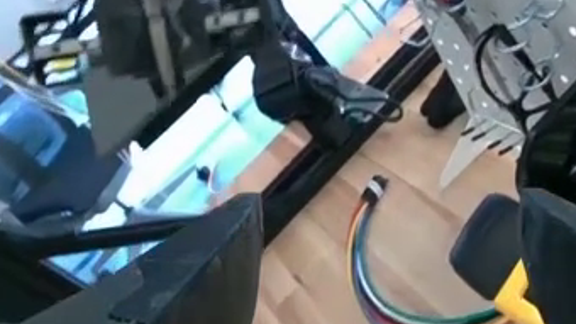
Which is farther from the spot the photo was taken from, the spot at column 526, row 201 or the spot at column 214, row 145?
=> The spot at column 214, row 145, I'd say.
the depth at the spot at column 509, row 223? Round it.
=> About 11 inches.
Can you tell if the spot at column 441, row 312 is closer to the camera than the spot at column 110, row 250? (Y/N)
=> Y
What is the depth value of the spot at column 129, row 139? Round it.
=> Roughly 39 inches.
How far off is the spot at column 271, row 55 from whoever took this picture? Round it.
=> About 26 inches.
Please estimate how far the spot at column 526, row 201 lies from the spot at column 271, row 55. Round it.
=> About 23 inches, straight-line.
